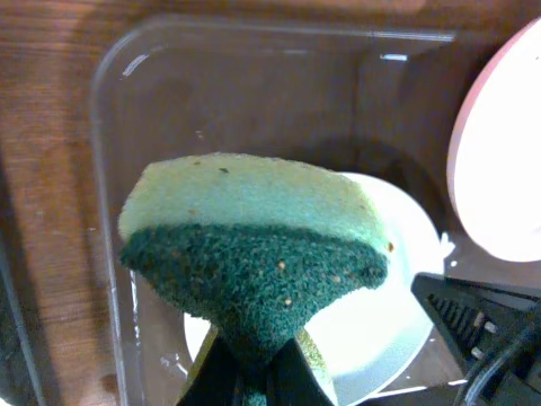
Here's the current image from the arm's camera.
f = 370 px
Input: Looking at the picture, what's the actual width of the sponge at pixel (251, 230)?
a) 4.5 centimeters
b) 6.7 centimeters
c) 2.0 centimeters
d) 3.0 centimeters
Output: a
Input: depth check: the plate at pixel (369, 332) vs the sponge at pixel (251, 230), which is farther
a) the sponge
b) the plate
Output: b
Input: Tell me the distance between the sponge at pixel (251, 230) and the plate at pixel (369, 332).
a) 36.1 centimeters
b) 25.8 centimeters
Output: b
